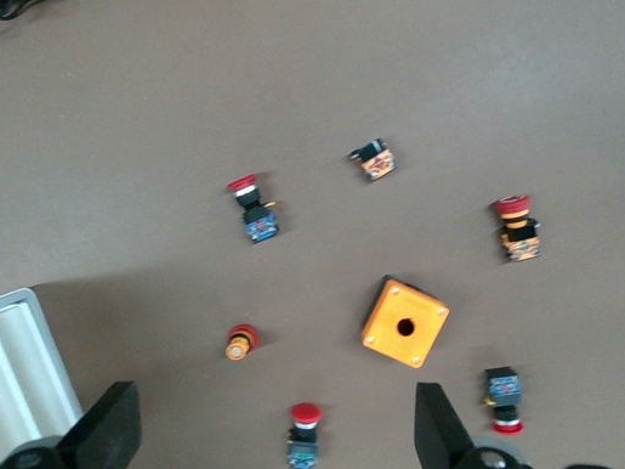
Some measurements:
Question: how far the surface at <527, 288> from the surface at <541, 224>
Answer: 8.2 cm

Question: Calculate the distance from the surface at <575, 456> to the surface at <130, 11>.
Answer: 79.3 cm

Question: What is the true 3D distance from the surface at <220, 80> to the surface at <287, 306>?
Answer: 28.8 cm

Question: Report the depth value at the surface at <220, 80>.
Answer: 56.5 cm

